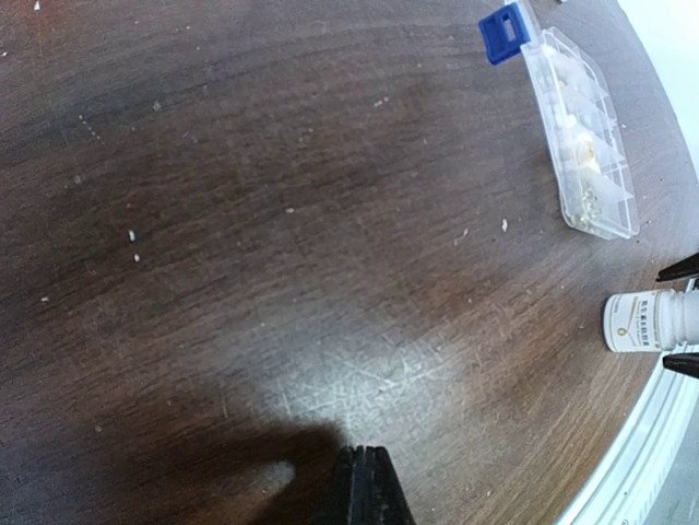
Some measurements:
farther-by the spot at column 619, row 19 vs the spot at column 179, row 211: 0.28 meters.
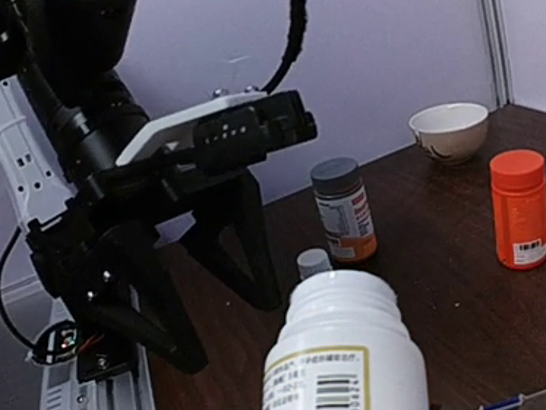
farther-by the spot at column 195, row 76 vs the spot at column 44, row 378: 0.21 meters.
